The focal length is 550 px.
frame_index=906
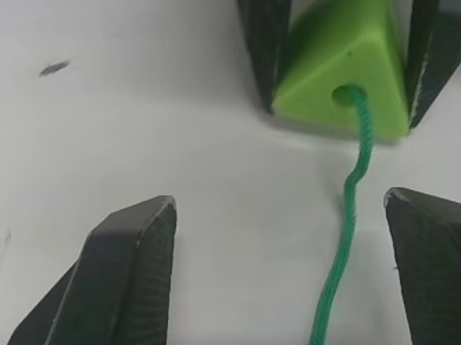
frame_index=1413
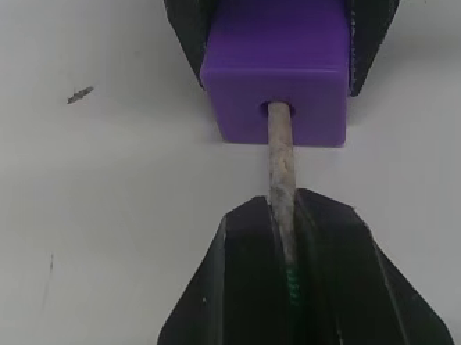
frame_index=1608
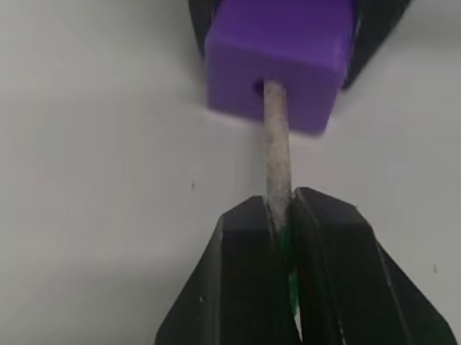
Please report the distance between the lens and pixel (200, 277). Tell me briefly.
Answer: Measured from the camera, pixel (200, 277) is 0.076 meters away.
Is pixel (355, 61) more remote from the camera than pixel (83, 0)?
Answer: No.
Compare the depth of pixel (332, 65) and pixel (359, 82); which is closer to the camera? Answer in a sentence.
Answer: For pixel (332, 65) versus pixel (359, 82), closer to the camera is pixel (332, 65).
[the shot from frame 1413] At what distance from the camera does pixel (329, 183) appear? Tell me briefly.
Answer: Judging by eye, pixel (329, 183) is 0.118 meters from the camera.
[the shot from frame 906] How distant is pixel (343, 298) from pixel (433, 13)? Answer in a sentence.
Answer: Measured in 3D, the distance from pixel (433, 13) to pixel (343, 298) is 0.061 meters.
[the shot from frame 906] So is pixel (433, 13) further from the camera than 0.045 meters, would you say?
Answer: Yes.
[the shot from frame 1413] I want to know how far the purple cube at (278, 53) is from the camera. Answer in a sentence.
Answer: The distance from the camera to the purple cube at (278, 53) is 0.103 meters.
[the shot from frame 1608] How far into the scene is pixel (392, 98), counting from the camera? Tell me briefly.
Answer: Pixel (392, 98) sits 0.133 meters from the camera.
